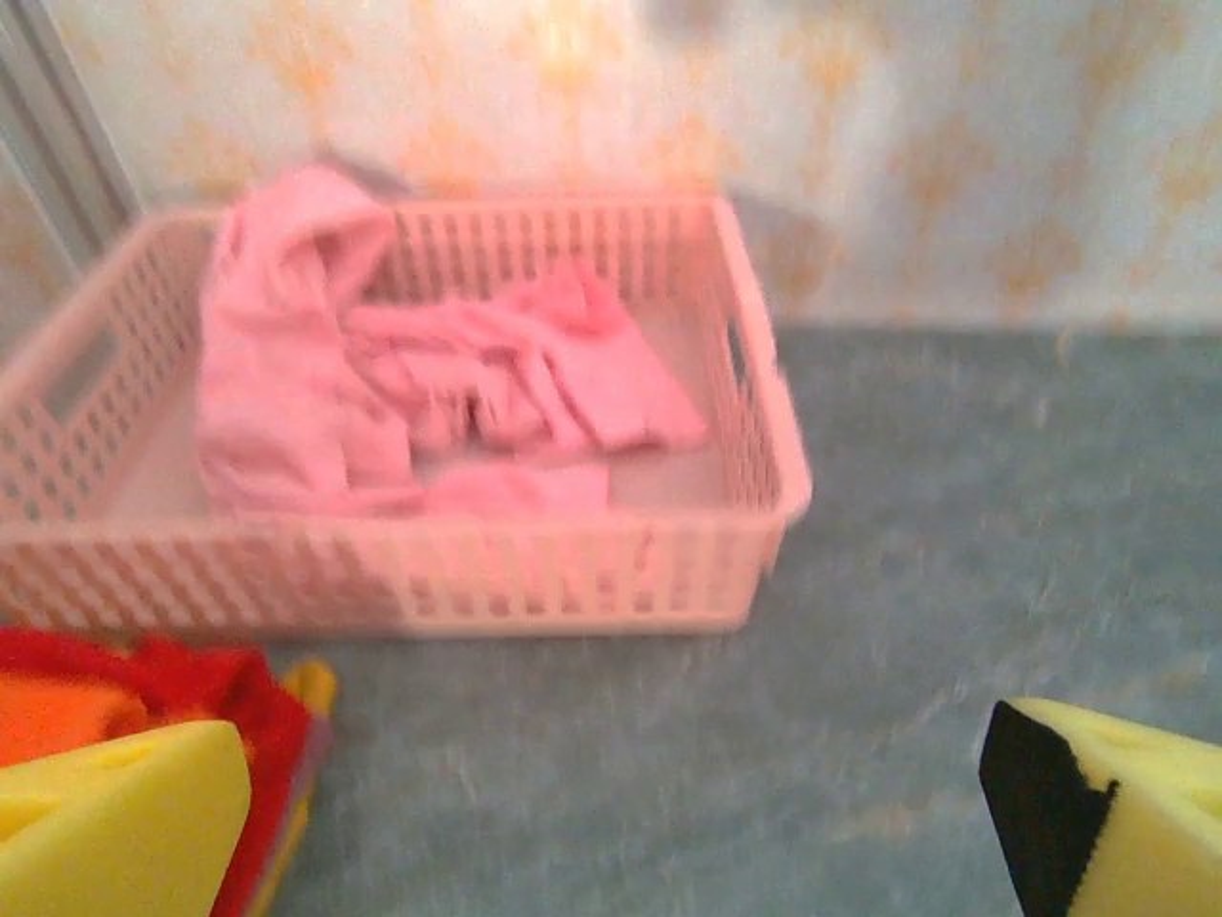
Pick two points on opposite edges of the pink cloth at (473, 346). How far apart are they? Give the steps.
True span ≈ 24.1 cm
Edges: (203, 336), (652, 353)
Span in the image = √((652 - 203)² + (353 - 336)²) = 449 px
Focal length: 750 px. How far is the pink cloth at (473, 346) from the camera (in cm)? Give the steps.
Depth = focal length × true span / span in the image = 750 × 24.1 / 449 = 40.3 cm
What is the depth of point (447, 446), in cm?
39.7
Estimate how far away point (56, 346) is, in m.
0.348
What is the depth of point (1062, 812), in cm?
7.8
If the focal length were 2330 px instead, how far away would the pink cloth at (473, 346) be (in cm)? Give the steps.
Depth = focal length × true span / span in the image = 2330 × 24.1 / 449 = 125.1 cm
